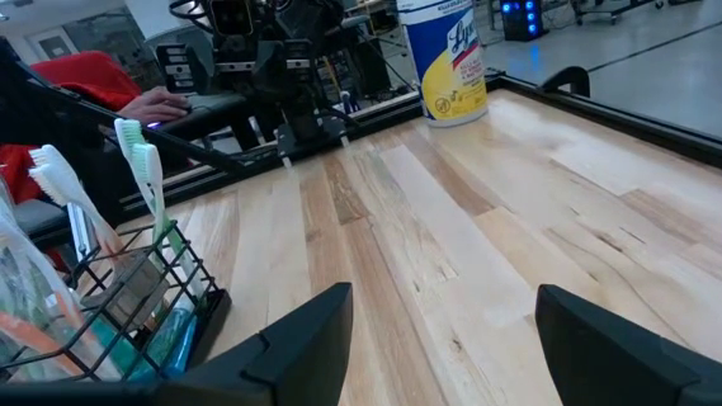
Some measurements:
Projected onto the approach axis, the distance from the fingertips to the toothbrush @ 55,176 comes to 0.174 m.
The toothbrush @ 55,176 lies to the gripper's left.
